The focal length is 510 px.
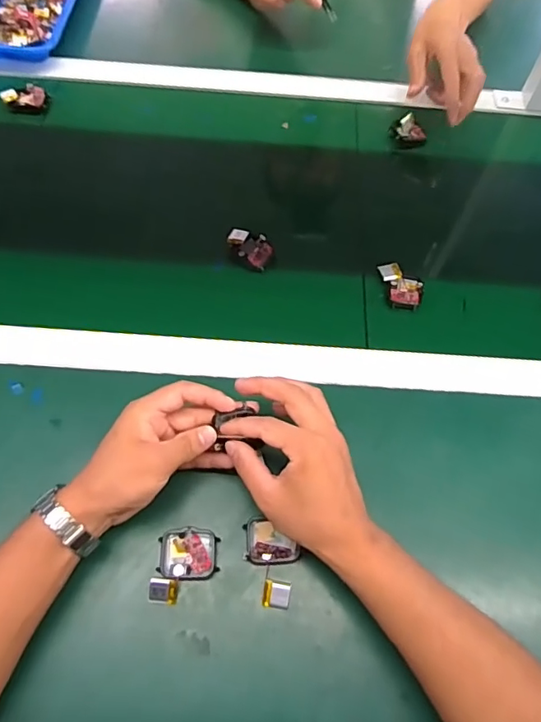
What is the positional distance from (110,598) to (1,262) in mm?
350

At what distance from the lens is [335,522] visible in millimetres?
364

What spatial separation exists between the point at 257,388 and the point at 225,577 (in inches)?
6.06

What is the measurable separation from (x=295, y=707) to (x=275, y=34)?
34.18 inches

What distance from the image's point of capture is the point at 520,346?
54.0 centimetres

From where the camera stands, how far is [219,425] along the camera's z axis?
0.41m

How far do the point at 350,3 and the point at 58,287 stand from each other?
75.6cm

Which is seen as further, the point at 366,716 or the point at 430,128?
the point at 430,128

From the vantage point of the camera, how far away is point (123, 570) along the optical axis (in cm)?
40.5

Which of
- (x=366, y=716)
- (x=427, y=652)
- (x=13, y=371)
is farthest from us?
(x=13, y=371)

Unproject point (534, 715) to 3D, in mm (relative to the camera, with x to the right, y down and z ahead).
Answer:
(162, 217, 313)

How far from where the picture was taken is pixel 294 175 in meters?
1.12

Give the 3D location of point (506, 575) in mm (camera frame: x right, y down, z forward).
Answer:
(193, 176, 420)

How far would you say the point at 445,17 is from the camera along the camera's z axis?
0.62m

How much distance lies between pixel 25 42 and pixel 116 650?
0.74 metres

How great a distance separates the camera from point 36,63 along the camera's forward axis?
68.6 centimetres

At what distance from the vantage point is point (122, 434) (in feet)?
1.28

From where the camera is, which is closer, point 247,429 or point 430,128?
point 247,429

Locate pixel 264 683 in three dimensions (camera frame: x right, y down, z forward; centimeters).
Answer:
(-0.5, 24.0, 38.2)

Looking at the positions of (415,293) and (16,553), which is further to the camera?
(415,293)

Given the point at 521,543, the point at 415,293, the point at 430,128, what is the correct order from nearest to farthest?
the point at 521,543
the point at 415,293
the point at 430,128

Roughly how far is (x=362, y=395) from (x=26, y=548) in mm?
306

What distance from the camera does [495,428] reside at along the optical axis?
1.554 ft
